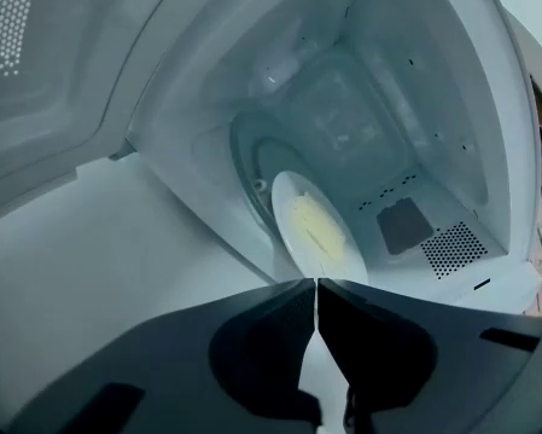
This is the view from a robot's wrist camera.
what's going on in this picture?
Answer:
a gripper is at the edge of a white plate with pale yellow food on it, in front of an open microwave.
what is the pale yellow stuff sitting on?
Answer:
a white plate
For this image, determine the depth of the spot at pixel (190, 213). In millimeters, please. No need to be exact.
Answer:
150
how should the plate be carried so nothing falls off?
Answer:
grip the rim firmly and keep it level
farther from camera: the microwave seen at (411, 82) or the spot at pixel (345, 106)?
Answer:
spot at pixel (345, 106)
